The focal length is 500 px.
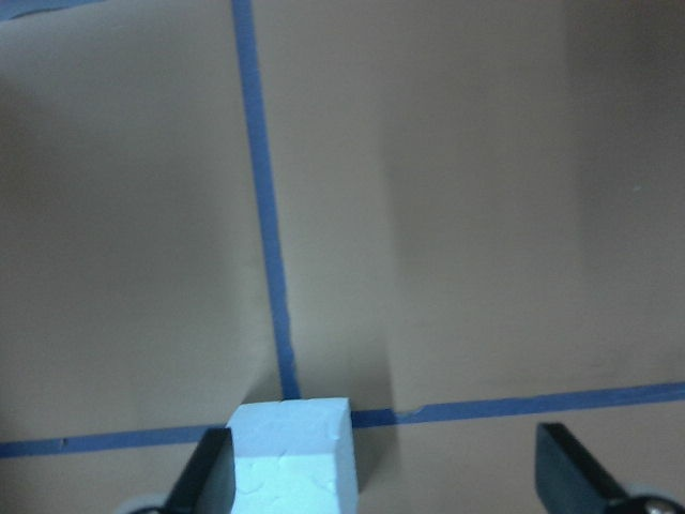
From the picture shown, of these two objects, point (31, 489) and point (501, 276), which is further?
point (31, 489)

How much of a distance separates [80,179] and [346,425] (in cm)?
19.4

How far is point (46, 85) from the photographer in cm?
26.4

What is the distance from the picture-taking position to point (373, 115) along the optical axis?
0.820 feet

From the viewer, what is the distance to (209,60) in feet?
0.833

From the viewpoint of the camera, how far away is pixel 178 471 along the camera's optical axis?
28.9 cm

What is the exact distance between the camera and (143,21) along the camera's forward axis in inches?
10.01

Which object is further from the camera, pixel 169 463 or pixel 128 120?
pixel 169 463

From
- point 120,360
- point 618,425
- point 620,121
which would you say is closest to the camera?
point 620,121

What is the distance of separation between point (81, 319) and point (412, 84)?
22.2cm

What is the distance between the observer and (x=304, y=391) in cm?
27.5

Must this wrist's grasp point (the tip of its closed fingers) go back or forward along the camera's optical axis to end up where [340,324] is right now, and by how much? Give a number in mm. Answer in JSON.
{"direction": "forward", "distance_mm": 107}

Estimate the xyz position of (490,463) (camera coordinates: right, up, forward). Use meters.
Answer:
(0.079, -0.112, 0.270)

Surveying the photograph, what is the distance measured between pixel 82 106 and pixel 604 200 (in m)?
0.272

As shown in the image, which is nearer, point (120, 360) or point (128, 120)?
point (128, 120)

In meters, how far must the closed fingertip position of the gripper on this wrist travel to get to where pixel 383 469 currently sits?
0.132

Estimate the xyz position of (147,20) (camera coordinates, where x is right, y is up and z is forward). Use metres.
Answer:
(-0.101, 0.121, 0.254)

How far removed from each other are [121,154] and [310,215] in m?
0.107

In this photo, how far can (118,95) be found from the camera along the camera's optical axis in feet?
0.856

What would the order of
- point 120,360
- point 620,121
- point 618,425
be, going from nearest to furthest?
point 620,121 → point 618,425 → point 120,360

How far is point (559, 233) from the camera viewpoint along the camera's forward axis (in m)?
0.249

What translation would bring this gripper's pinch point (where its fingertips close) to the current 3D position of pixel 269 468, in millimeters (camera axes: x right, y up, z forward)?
(-45, -35, 58)

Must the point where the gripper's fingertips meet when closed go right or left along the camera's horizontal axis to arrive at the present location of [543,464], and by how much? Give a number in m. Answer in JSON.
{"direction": "right", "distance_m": 0.044}

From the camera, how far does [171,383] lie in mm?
282

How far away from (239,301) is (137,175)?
3.41 inches

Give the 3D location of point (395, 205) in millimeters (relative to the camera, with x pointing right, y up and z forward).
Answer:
(26, 27, 255)

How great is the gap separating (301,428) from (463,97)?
17.9 centimetres
